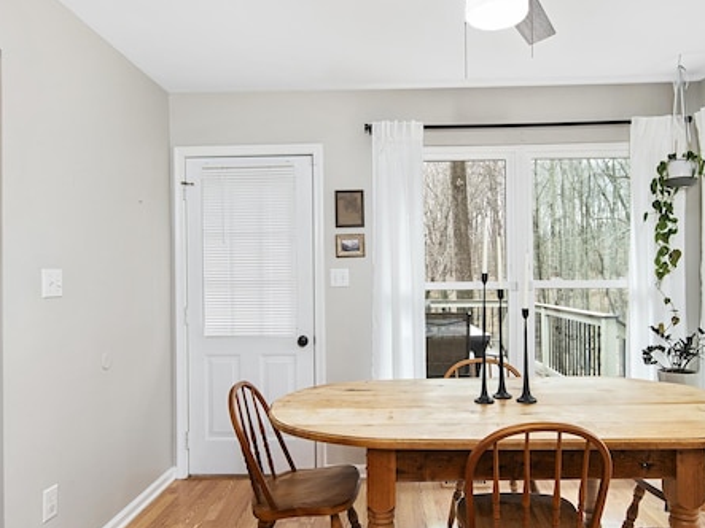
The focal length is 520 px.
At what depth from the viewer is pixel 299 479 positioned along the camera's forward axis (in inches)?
85.6

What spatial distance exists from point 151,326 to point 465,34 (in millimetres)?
2439

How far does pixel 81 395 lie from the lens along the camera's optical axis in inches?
97.5

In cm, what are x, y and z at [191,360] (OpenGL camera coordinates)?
(-106, -64, -350)

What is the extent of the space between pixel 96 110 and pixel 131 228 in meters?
0.65

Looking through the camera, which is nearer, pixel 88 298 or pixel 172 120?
pixel 88 298

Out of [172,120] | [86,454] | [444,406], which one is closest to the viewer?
[444,406]

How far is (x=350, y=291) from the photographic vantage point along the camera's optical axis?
3405 millimetres

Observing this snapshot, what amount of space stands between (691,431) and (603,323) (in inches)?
70.4

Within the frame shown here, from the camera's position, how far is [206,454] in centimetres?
347

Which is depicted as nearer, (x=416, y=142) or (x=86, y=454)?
(x=86, y=454)

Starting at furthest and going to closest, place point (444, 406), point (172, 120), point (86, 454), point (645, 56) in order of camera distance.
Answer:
point (172, 120) > point (645, 56) > point (86, 454) > point (444, 406)

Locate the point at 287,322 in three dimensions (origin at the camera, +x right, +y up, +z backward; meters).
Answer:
(-0.42, -0.38, -3.45)

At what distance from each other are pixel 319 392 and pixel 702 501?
1.47 meters

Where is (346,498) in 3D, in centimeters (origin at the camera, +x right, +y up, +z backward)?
(-2, -89, -195)

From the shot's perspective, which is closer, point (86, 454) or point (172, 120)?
point (86, 454)

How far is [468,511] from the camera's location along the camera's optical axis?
1557 mm

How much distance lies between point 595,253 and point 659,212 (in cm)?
44

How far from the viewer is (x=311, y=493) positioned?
2005 millimetres

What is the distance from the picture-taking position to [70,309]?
2425mm

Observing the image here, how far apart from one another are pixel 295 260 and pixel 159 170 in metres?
1.01

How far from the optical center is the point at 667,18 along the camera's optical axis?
8.27 ft
